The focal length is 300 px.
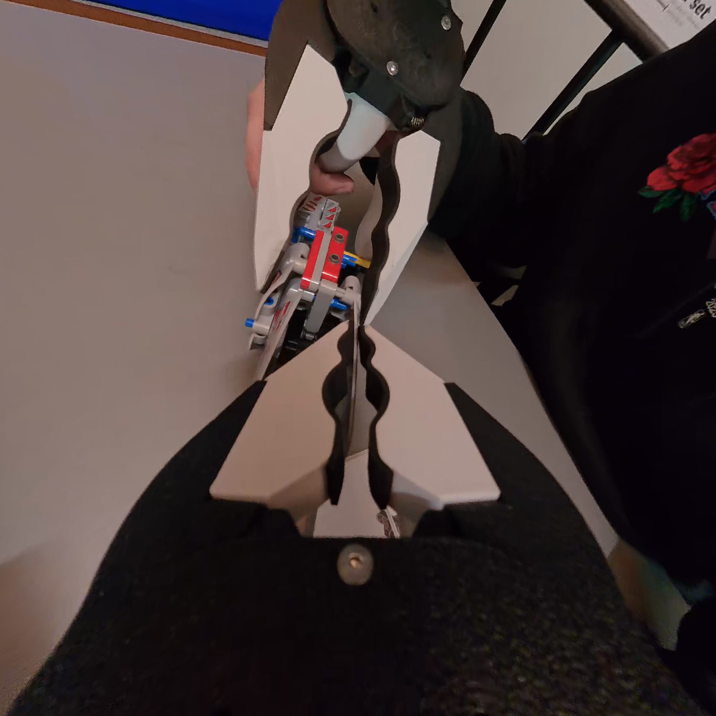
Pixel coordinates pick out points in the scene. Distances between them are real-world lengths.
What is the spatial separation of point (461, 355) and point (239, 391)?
0.202m

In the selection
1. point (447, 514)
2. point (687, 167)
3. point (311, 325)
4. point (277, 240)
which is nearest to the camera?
point (447, 514)

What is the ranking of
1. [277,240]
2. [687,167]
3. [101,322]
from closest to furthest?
[277,240] → [101,322] → [687,167]

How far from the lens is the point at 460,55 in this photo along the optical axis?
15.1cm

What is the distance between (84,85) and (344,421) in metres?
0.344

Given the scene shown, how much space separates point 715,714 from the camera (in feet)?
0.639

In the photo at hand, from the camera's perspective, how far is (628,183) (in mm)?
249

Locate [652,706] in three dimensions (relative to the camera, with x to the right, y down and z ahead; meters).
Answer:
(0.038, 0.045, 0.039)

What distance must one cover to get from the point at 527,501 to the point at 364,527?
0.505 feet

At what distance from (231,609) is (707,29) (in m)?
0.439

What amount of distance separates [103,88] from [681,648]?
64.2 centimetres

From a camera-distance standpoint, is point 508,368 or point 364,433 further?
point 508,368

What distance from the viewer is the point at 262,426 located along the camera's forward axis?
81 millimetres

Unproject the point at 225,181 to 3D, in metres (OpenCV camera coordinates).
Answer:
(-0.115, -0.153, 0.261)

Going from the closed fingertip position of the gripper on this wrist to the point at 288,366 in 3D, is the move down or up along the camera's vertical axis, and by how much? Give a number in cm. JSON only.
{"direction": "down", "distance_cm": 1.7}

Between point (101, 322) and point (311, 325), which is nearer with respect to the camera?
point (311, 325)

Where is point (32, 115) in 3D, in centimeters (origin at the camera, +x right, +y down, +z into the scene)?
(-23.3, -17.3, 21.5)

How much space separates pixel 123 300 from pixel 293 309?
0.131 metres

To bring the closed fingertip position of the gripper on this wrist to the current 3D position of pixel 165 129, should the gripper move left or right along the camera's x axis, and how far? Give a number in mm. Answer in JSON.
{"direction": "left", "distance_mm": 165}

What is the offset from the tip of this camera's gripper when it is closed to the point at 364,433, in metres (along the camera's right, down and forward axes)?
(0.005, 0.069, 0.066)

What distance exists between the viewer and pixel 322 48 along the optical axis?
0.127m

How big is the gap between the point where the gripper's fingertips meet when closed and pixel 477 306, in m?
0.225

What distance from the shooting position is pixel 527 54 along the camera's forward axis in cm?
147.4

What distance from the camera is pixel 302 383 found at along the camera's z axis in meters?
0.096

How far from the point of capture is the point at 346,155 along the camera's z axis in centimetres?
17.5

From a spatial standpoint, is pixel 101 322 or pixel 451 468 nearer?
pixel 451 468

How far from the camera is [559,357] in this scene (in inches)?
11.96
